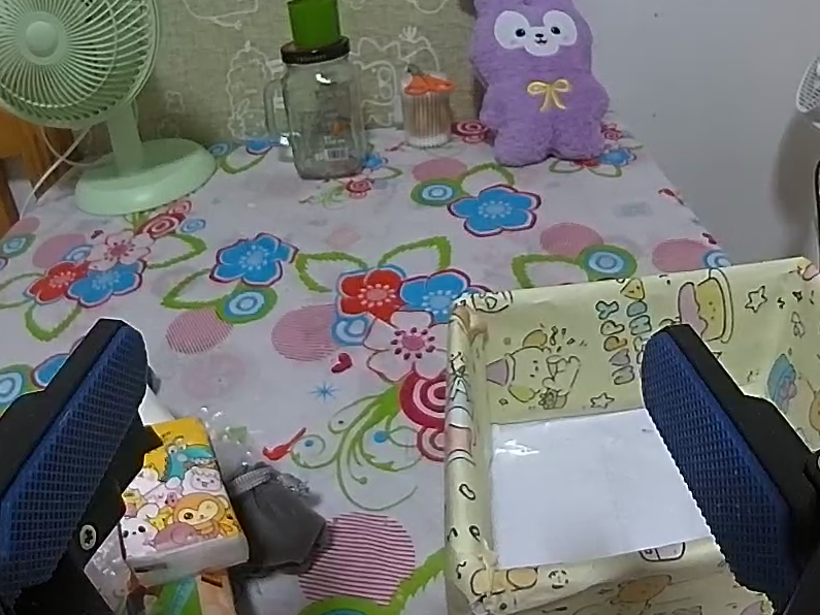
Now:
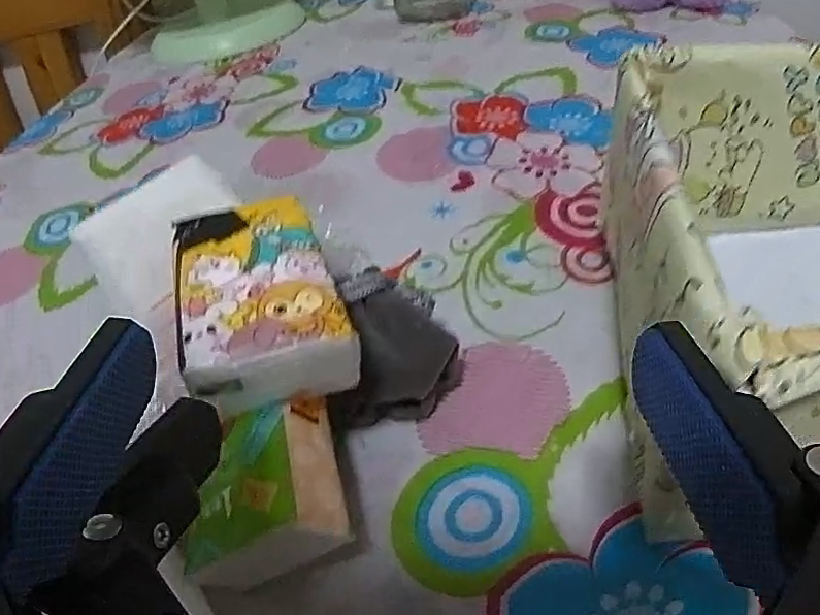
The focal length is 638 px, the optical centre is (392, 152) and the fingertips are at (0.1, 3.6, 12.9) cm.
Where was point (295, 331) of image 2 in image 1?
[199, 533]
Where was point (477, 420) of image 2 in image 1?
[344, 575]
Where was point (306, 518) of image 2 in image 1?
out of view
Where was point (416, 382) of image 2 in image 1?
[294, 551]
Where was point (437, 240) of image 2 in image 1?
[319, 421]
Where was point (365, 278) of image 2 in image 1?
[254, 473]
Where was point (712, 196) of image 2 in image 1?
[537, 397]
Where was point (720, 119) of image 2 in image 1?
[540, 342]
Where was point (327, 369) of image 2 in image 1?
[224, 555]
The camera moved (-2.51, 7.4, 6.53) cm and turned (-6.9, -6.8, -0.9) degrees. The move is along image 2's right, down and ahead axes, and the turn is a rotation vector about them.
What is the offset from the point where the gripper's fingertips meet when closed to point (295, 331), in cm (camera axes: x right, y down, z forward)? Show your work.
Match in image 1: (199, 533)
Lens distortion: too large to triangulate
Depth ≈ 17.3 cm
Right of the camera ≈ -2.7 cm
Down from the camera ≈ 5.1 cm
Offset = (right, down, depth) - fingertips = (-2.7, 5.1, 17.3) - (0.1, 3.6, 12.9) = (-2.8, 1.5, 4.4) cm
Between the fingers? no
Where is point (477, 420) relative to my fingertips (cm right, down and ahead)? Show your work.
Match in image 1: (344, 575)
Lens distortion: too large to triangulate
Depth ≈ 21.6 cm
Right of the camera ≈ 3.1 cm
Down from the camera ≈ 9.8 cm
Offset = (right, down, depth) - fingertips = (3.1, 9.8, 21.6) - (0.1, 3.6, 12.9) = (3.0, 6.2, 8.7) cm
Between the fingers? no
